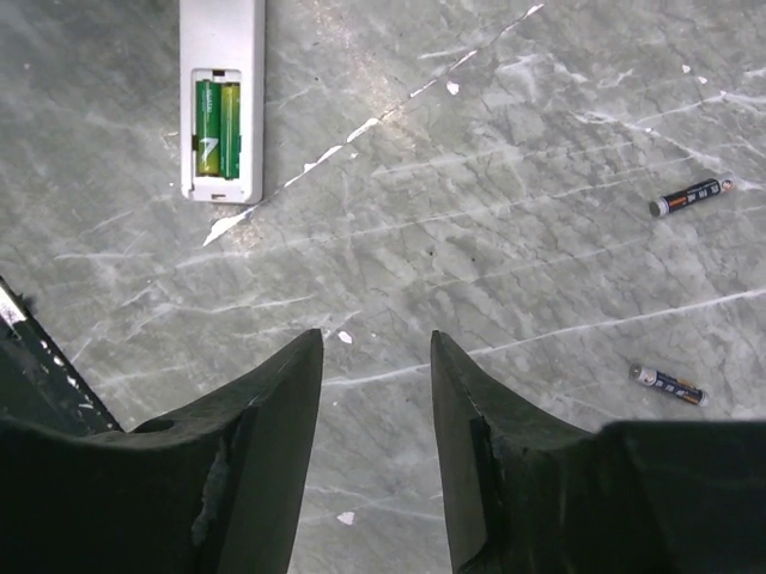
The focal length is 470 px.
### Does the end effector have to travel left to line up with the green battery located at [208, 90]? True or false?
True

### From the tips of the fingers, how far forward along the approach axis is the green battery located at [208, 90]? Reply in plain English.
In the gripper's forward direction, the gap from the tips to the green battery located at [208, 90] measures 5.1 inches.

